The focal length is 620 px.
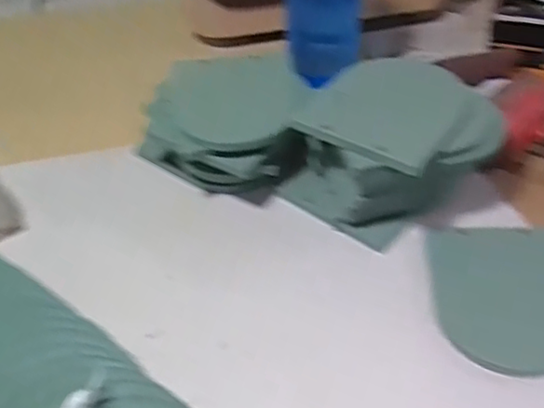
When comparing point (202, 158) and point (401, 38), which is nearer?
point (202, 158)

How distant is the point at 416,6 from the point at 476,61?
8.40 inches

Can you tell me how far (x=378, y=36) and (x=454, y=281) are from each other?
1.658 ft

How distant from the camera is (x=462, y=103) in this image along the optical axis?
0.651m

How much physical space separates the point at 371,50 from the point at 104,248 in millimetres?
512

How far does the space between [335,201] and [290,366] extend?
0.681 feet

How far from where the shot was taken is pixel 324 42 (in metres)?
0.816

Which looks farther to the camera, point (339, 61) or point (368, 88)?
point (339, 61)

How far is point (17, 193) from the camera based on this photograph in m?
0.704

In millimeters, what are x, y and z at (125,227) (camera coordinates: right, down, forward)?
(-205, 33, 873)

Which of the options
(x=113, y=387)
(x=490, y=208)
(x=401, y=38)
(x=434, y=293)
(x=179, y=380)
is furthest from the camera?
(x=401, y=38)

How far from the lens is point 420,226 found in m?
0.687

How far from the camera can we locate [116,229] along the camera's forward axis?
0.863 metres

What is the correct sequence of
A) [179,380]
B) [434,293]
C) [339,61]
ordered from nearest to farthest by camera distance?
[179,380], [434,293], [339,61]

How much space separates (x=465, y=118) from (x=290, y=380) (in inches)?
12.52

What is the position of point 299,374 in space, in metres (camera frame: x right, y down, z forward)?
(0.025, 0.154, 0.558)

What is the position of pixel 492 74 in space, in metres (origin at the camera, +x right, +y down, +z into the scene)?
(0.312, -0.184, 0.871)

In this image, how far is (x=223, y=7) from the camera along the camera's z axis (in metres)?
1.017

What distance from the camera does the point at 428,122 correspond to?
2.023 feet

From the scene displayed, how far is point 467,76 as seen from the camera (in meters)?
0.866

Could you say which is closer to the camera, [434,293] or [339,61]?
[434,293]

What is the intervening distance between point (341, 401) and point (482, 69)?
545 millimetres

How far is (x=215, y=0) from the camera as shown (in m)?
1.009
